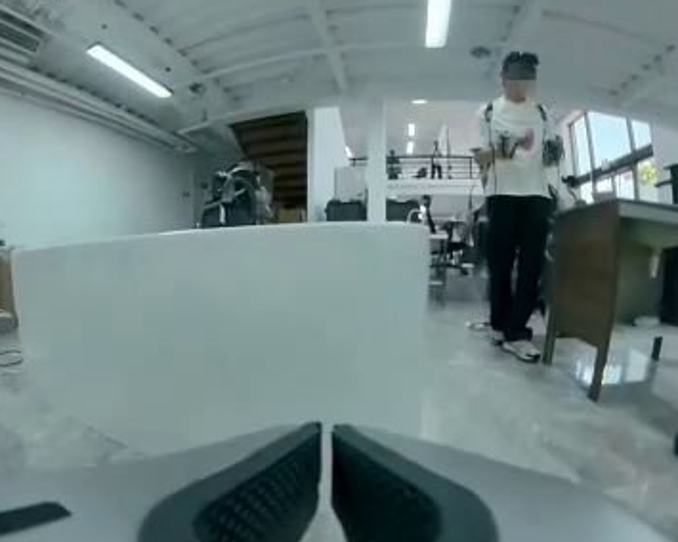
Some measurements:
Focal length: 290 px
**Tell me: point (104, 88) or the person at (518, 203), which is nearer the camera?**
The person at (518, 203)

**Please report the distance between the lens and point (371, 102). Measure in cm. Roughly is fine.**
355 centimetres

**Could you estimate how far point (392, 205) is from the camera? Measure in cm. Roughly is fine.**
376 centimetres

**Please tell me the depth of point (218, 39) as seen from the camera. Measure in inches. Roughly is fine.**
100 inches

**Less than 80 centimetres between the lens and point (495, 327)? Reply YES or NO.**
NO

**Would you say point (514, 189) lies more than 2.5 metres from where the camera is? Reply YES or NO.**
NO

